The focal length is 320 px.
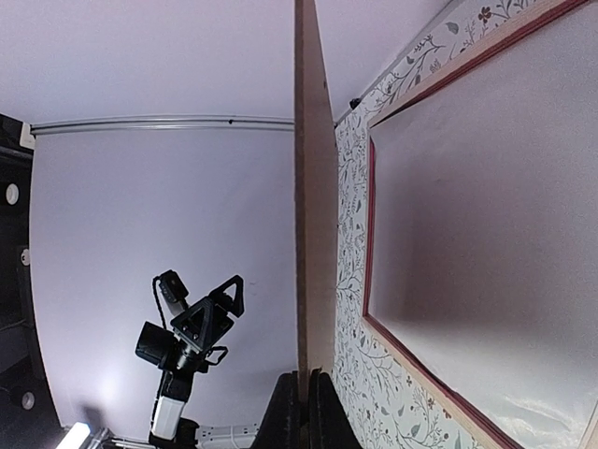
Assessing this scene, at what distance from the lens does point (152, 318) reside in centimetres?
81.7

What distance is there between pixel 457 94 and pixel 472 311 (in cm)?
21.3

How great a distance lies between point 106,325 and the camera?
0.795 meters

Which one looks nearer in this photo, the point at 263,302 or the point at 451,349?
the point at 451,349

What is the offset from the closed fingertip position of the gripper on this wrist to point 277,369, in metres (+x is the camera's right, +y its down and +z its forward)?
(-0.069, 0.375, 0.774)

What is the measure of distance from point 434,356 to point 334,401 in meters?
0.287

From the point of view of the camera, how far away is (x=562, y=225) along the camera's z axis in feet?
0.530

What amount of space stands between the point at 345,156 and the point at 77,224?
774mm

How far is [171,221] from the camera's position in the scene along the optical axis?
2.697 feet

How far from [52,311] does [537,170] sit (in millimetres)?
1154

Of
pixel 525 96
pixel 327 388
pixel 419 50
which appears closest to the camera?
pixel 327 388

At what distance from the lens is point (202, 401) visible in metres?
0.838

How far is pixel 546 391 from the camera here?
0.153m

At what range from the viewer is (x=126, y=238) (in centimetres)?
80.3

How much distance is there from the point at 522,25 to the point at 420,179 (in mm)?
221

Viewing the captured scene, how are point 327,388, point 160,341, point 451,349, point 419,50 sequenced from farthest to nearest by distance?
point 160,341 → point 419,50 → point 451,349 → point 327,388

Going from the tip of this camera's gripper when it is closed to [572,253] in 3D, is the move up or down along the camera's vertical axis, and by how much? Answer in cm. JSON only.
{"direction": "up", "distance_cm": 3.2}

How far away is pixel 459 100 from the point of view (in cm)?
27.7

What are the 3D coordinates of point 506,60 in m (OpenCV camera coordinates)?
(0.170, -0.134, 0.201)

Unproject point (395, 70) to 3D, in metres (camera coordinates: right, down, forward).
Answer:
(0.141, -0.226, 0.424)

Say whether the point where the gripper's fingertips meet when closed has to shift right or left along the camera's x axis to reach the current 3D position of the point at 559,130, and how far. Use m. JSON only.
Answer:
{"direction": "right", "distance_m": 0.173}

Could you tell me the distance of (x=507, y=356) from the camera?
20.0 centimetres

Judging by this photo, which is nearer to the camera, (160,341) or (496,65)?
(496,65)

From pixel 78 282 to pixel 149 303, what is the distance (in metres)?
0.241

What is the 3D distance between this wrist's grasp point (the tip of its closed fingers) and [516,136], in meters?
0.233

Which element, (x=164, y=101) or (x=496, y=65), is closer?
(x=496, y=65)

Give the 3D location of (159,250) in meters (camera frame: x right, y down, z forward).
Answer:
(-0.390, 0.075, 0.818)
